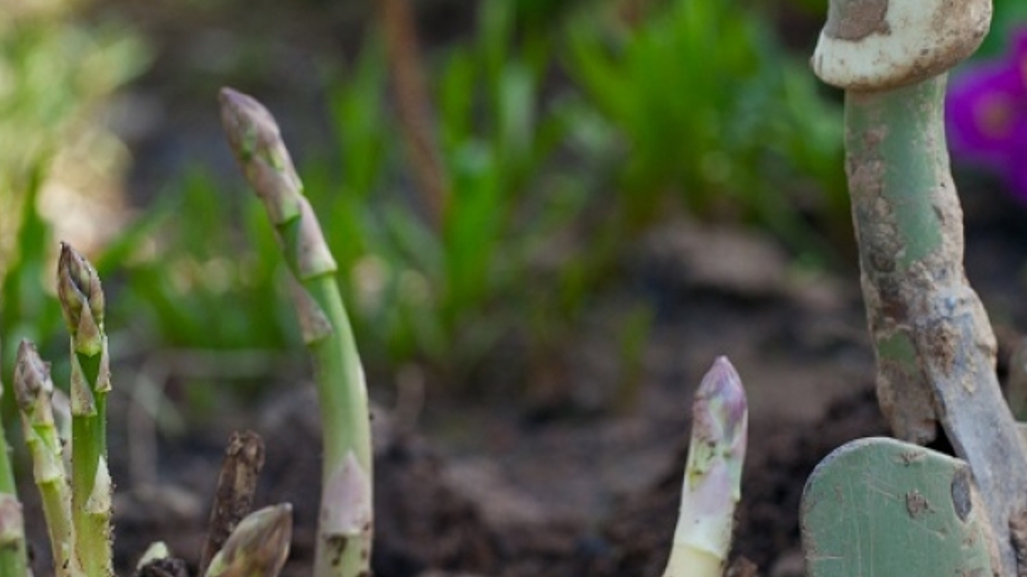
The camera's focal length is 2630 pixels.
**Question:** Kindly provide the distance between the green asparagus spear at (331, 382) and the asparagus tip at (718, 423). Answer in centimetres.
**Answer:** I get 10.2 cm.

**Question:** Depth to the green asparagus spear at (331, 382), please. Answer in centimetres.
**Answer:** The depth is 67.1 cm.

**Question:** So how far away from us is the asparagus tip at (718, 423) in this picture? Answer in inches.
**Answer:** It's 24.8 in away.

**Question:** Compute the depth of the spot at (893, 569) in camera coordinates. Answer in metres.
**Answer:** 0.626 m from the camera.

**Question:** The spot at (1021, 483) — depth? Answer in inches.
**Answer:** Close to 25.8 in.

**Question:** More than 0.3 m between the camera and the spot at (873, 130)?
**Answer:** yes

